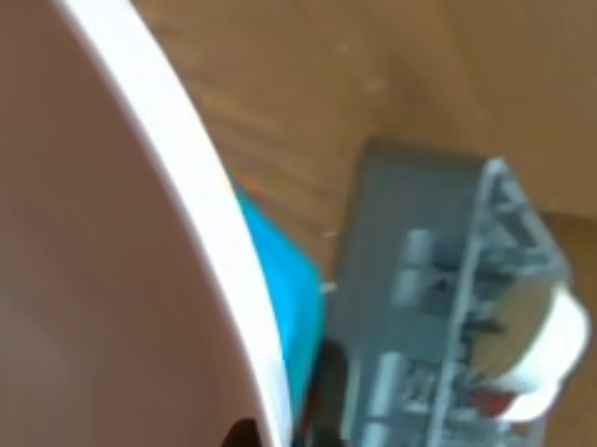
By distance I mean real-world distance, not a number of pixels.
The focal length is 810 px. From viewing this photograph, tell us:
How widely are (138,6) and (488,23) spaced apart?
51.0cm

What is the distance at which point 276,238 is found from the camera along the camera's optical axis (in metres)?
0.53

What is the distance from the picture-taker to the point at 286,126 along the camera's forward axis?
530mm

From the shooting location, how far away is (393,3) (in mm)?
658

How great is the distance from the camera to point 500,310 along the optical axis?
77.4cm

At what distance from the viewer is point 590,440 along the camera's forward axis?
46.33 inches

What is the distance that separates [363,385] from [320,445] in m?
0.54

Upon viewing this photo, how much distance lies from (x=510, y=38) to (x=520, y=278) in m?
0.25

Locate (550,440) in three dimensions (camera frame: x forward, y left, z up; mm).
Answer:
(1197, -364, -312)

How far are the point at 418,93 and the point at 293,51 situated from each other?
24.5 centimetres

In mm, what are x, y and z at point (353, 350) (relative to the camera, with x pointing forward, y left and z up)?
(627, -42, -96)

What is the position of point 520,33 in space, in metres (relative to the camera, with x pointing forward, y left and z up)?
(0.812, -0.224, 0.192)

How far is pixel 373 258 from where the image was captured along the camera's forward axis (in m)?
0.64

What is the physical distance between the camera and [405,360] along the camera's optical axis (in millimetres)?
613

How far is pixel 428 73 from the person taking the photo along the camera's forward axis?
2.477 feet

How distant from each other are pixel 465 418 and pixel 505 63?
0.39 metres

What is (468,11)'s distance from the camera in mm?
796

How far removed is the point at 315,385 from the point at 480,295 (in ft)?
0.77
